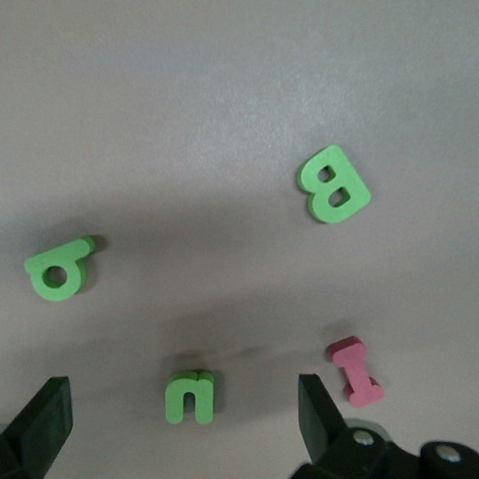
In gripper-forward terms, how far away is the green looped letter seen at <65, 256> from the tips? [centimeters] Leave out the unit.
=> 1.8
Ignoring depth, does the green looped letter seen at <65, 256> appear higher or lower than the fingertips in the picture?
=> higher
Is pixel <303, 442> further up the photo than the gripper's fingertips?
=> no
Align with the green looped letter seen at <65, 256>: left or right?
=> left
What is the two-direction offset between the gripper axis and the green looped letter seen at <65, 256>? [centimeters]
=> left 5.5, up 5.1
